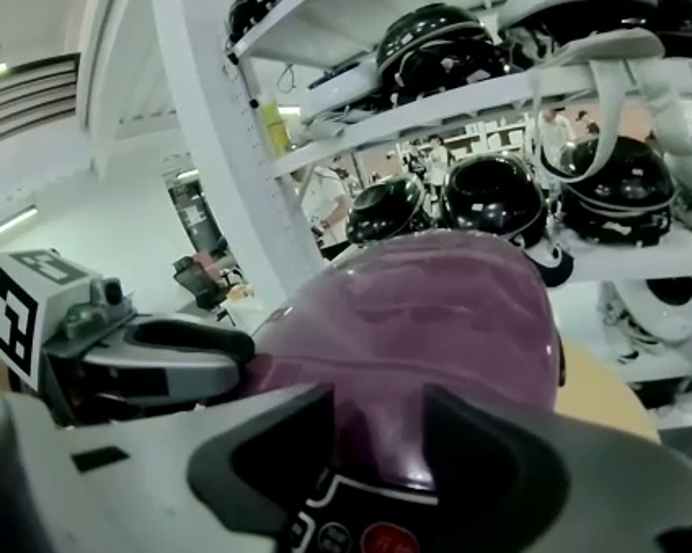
How much more depth does the spot at pixel <407, 157> have than the spot at pixel <167, 116>?
Answer:
1.13 m.
Compute the depth of the spot at pixel <301, 279> in camera coordinates.
Answer:
0.94 m.
whats closer to the camera the spot at pixel <387, 87> or the spot at pixel <159, 204>
Answer:
The spot at pixel <387, 87>.
Depth reading at the spot at pixel <201, 284>?
Answer:
3.22 m.
Tell me how far into the scene the spot at pixel <208, 304> sits, measured from the camera.
Answer:
3.29 m.
What's the length of the vector from the spot at pixel <167, 116> to the spot at pixel <208, 304>?
Answer:
2.47 m.
